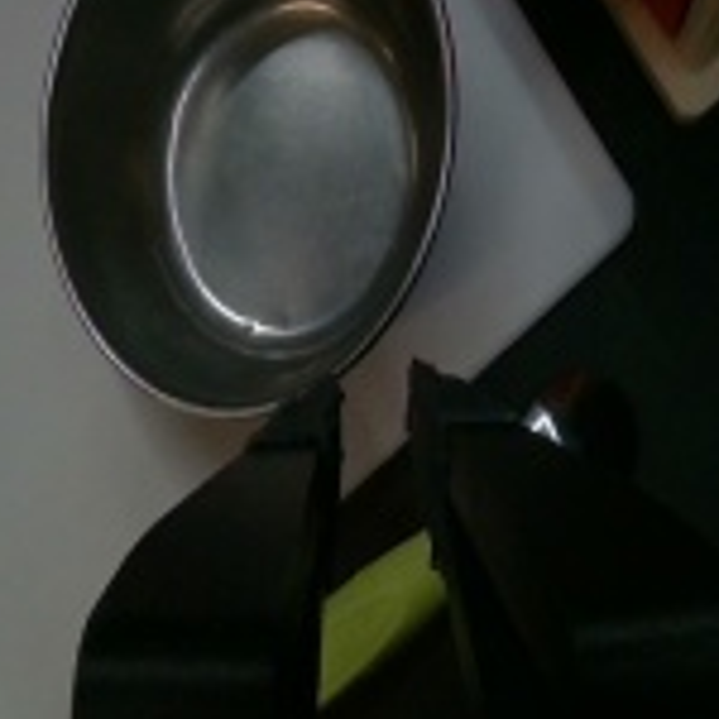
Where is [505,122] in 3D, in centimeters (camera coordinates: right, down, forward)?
(4.5, -5.4, 22.9)

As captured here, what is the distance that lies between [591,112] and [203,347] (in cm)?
12.7

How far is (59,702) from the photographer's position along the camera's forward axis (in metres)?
0.249

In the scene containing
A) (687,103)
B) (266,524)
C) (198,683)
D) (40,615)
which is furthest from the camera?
(40,615)

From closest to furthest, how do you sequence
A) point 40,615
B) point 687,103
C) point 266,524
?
point 266,524 < point 687,103 < point 40,615

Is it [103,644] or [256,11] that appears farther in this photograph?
[256,11]

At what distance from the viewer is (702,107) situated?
0.209 m

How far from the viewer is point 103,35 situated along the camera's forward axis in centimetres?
21.0

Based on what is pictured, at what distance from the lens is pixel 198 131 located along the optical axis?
0.779 feet

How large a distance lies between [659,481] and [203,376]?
0.128 m

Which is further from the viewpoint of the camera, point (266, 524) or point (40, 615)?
point (40, 615)

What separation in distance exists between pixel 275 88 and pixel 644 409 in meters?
0.133

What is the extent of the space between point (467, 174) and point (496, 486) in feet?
0.473

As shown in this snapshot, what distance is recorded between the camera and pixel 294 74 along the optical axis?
237 mm

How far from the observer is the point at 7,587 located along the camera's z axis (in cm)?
25.6

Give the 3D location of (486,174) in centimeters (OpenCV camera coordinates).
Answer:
(3.9, -4.2, 22.9)

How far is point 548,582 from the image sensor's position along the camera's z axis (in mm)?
79

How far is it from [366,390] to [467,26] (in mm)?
91

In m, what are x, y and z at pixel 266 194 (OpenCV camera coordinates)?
(-0.030, -0.039, 0.236)

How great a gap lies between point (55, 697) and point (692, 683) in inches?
9.01

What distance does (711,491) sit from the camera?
211mm

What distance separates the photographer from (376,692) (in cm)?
22.7

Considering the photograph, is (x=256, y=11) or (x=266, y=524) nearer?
(x=266, y=524)
